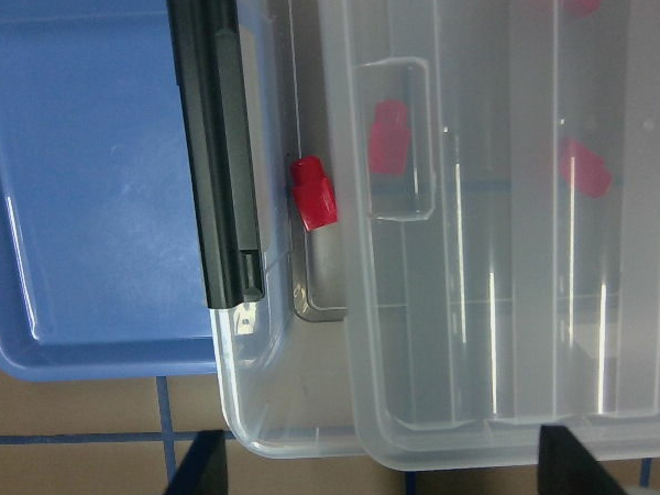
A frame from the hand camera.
**Question:** The surface at (120, 436) further away than the surface at (295, 204)?
**Answer:** yes

**Question:** Please tell me whether the surface at (12, 58) or the surface at (209, 476) is farther from the camera.
**Answer:** surface at (12, 58)

**Question:** distance from camera to the surface at (307, 6)? I need it in centimeters. Number only.
**Answer:** 41.1

**Question:** Is the surface at (197, 136) nearer than 10 centimeters to the camera or not?
**Answer:** no

**Question:** Estimate the distance from the camera to the surface at (337, 342). I need it in centimeters. Number only.
**Answer:** 47.1

**Question:** distance the surface at (12, 58) and the surface at (197, 136)
I need it in centimeters. Number only.
**Answer:** 26.8

